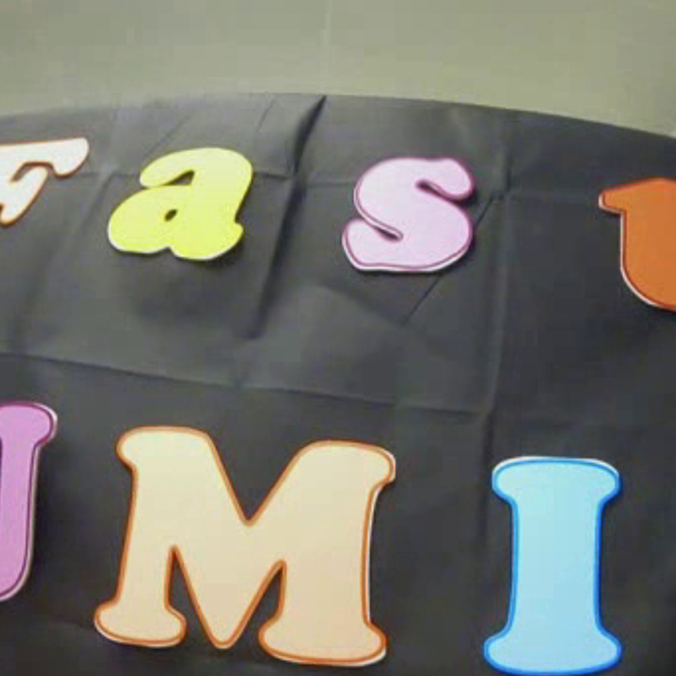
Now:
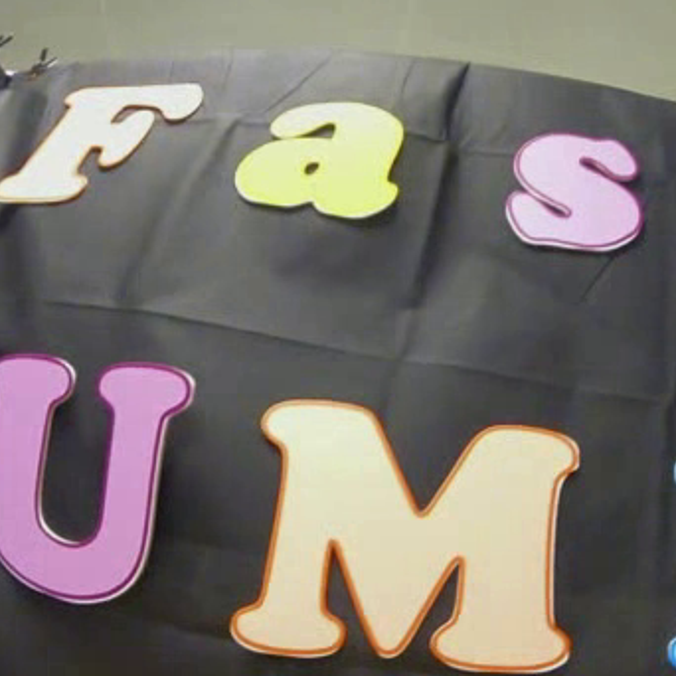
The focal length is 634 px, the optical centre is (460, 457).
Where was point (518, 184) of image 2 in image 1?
[356, 213]
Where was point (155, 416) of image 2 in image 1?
[29, 446]
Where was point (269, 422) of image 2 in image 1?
[124, 447]
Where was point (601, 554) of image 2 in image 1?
[418, 558]
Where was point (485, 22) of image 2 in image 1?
[393, 45]
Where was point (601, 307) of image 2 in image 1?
[427, 325]
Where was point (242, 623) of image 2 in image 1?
[103, 617]
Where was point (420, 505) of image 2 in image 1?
[247, 515]
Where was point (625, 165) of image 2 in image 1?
[460, 183]
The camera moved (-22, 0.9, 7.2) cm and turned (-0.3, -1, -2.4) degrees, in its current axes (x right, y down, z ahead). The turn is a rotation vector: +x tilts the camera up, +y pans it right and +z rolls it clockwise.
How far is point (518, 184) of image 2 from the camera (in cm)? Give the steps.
Match in image 1: (356, 213)
Lens distortion: too large to triangulate
Depth ~ 86.9 cm
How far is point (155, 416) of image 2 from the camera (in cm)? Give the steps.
Match in image 1: (29, 446)
Lens distortion: too large to triangulate
Depth ~ 65.8 cm
